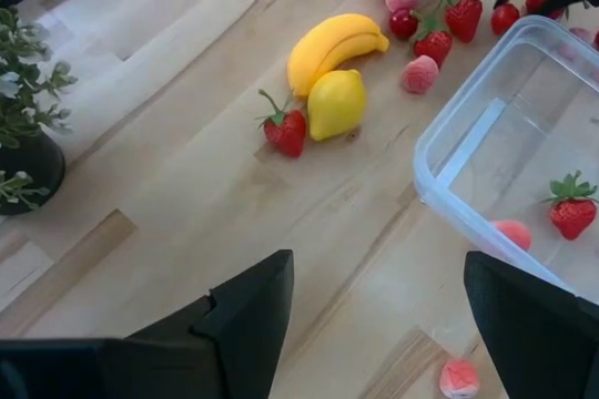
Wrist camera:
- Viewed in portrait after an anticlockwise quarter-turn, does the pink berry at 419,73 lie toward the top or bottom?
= top
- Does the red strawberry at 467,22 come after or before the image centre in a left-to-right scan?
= after
